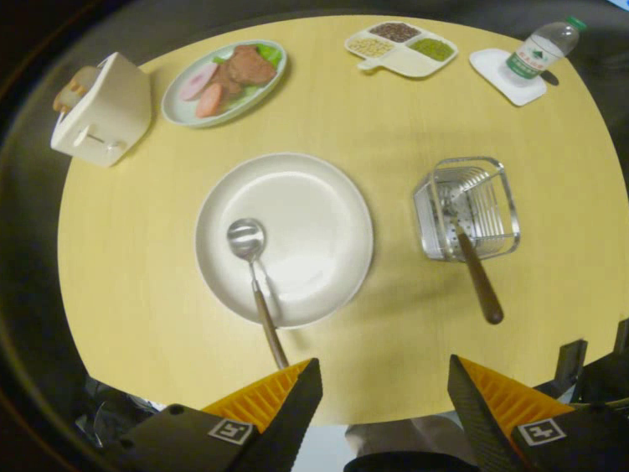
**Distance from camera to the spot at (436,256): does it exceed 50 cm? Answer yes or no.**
no

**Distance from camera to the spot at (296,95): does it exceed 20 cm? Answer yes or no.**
yes

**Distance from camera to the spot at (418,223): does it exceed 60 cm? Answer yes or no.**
no

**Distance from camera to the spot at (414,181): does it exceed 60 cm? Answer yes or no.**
no

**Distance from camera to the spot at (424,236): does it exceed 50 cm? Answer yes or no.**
no

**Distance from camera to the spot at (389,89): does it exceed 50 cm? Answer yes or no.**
no

